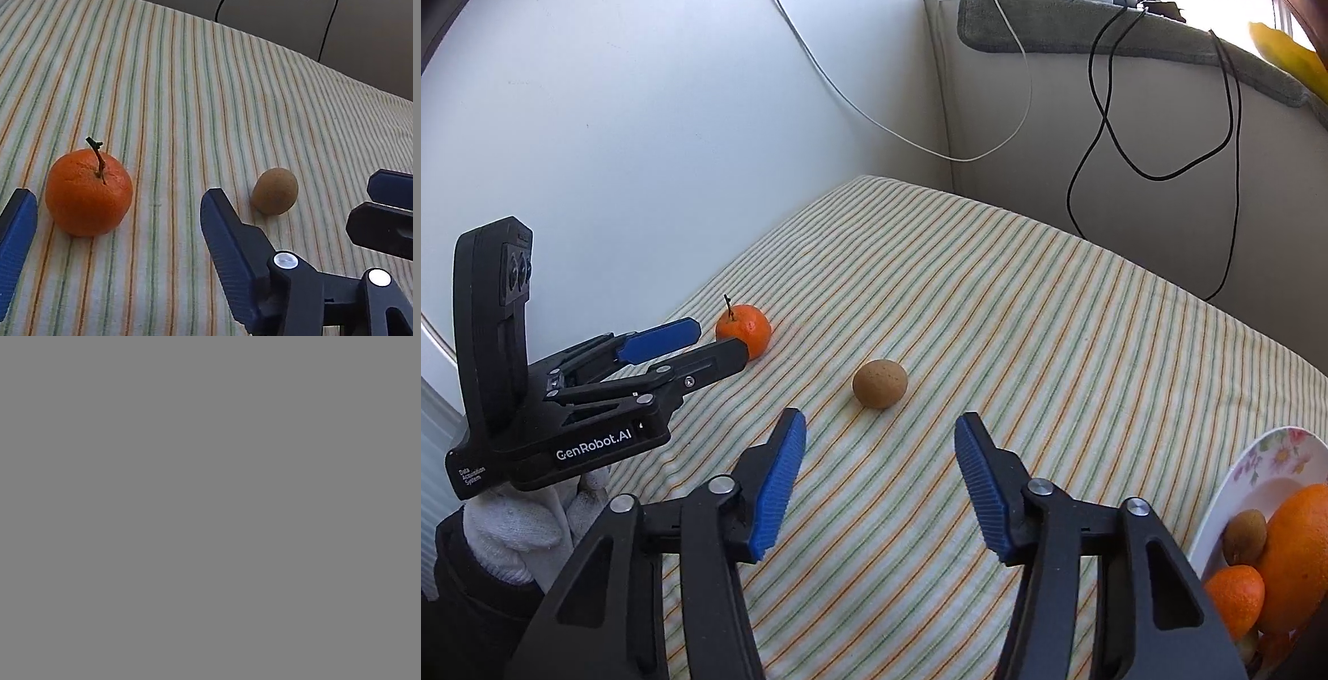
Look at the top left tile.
How far away from the viewer does the striped cloth near (x=181, y=84) sit? Reply in plain English. -> Looking through the camera, the striped cloth near (x=181, y=84) is about 222 mm away.
Compare the depth of the point at (x=165, y=204) and the point at (x=349, y=178); which is closer to the camera? Reply in plain English. -> From the camera's viewpoint, the closer of the point at (x=165, y=204) and the point at (x=349, y=178) is the point at (x=165, y=204).
What is the distance between the camera and the point at (x=25, y=216)? Reply in plain English. -> The camera sees the point at (x=25, y=216) at a depth of 95 mm.
What's the range from the camera to the point at (x=175, y=265)? Reply in plain English. -> From the viewpoint of this photo, the point at (x=175, y=265) is 149 mm away.
Depth estimate for the point at (x=129, y=1), please. Reply in plain English. -> The depth at the point at (x=129, y=1) is 263 mm.
I want the one farther from the camera, the point at (x=67, y=294) or the point at (x=182, y=249). Reply in plain English. -> Of the two, the point at (x=67, y=294) and the point at (x=182, y=249), the farther is the point at (x=182, y=249).
Length of the straight line joining the striped cloth near (x=181, y=84) and the point at (x=25, y=216)? Reply in plain English. -> Between the striped cloth near (x=181, y=84) and the point at (x=25, y=216), the distance is 152 mm.
